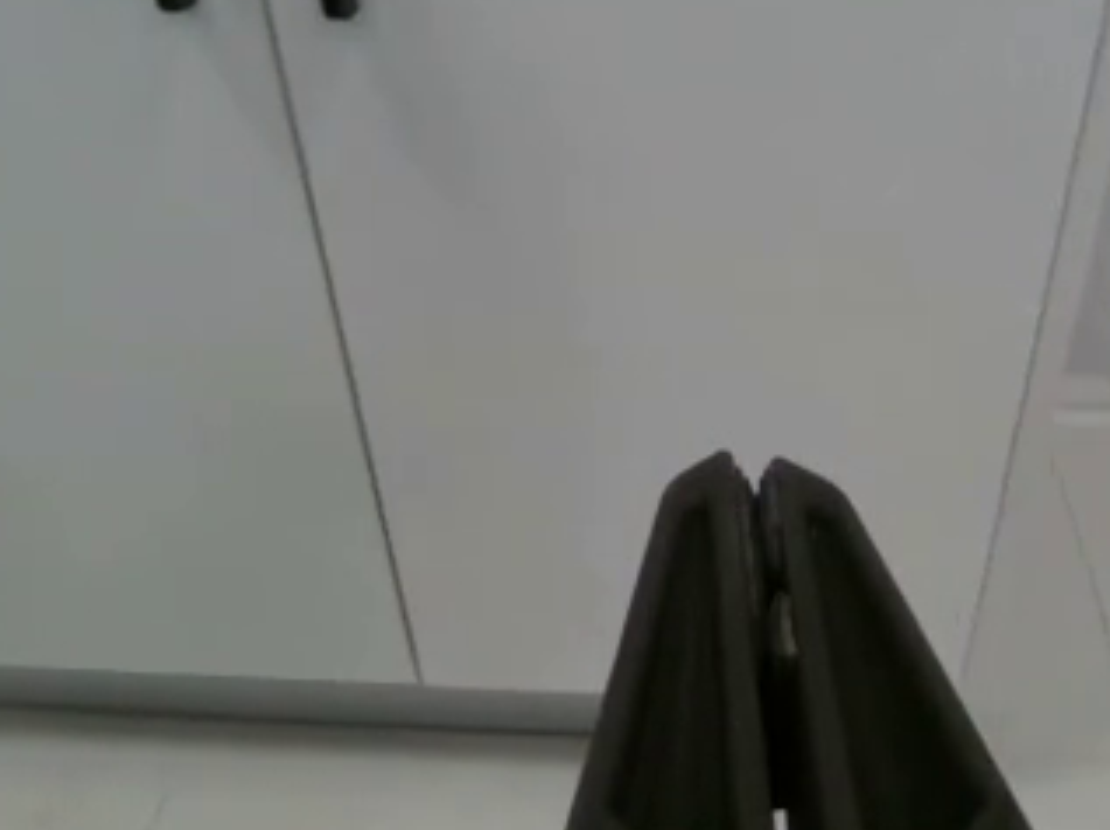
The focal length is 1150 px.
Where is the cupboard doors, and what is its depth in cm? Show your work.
Pixel: (611, 250)
Edge pixels: (337, 292), (1038, 292)
Span in pixels = 1038 − 337 = 701 px
Physical span ≈ 38.2 cm
Depth = focal length × physical span ÷ span in pixels = 1150 × 38.2 ÷ 701 = 62.7 cm
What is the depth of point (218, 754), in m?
0.92
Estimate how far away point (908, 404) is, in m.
0.66
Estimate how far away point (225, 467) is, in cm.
72.3
